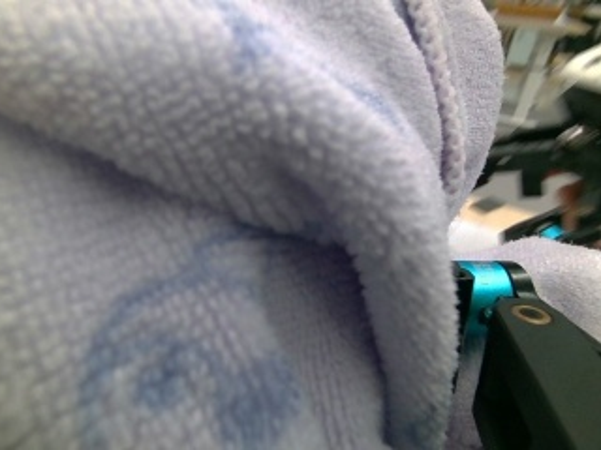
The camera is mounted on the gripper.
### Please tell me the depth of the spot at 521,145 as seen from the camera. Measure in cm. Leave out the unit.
32.8

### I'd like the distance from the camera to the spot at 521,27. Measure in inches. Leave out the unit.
115.6

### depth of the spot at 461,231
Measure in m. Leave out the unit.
0.425

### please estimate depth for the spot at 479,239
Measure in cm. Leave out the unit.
41.7

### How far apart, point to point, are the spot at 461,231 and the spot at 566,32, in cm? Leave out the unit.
327.7

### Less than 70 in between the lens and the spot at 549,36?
No.

